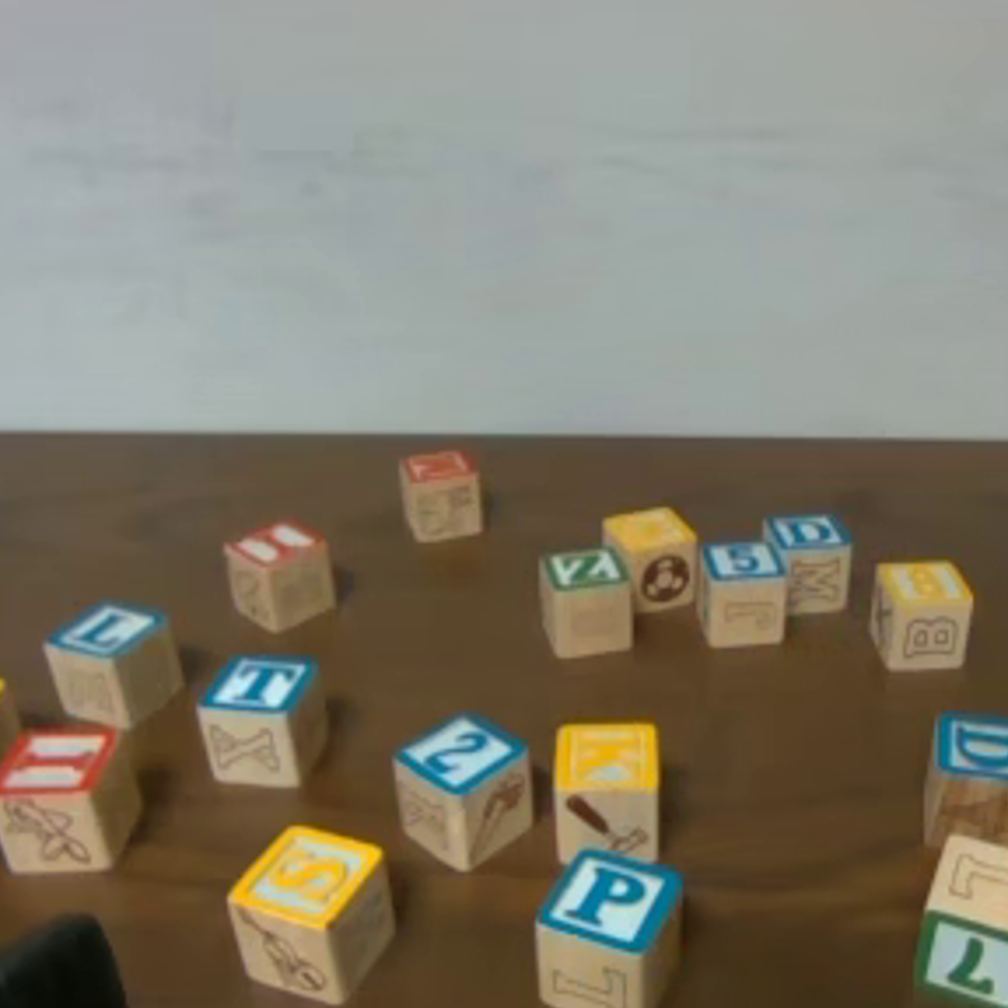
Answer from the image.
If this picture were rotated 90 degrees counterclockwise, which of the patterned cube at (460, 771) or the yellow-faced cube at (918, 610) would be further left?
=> the yellow-faced cube
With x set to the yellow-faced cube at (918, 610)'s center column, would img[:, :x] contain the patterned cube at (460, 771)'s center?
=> yes
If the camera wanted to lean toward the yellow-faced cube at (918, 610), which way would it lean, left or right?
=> right
